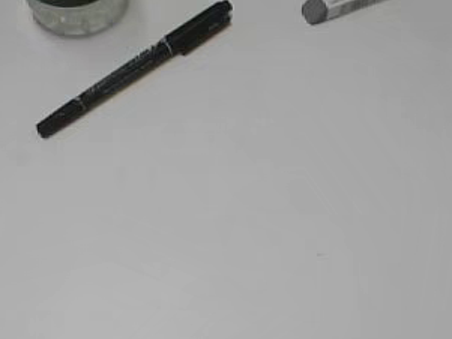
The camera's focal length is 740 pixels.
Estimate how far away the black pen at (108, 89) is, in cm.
44.6
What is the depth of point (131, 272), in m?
0.373
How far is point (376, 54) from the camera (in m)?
0.440
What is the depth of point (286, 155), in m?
0.406
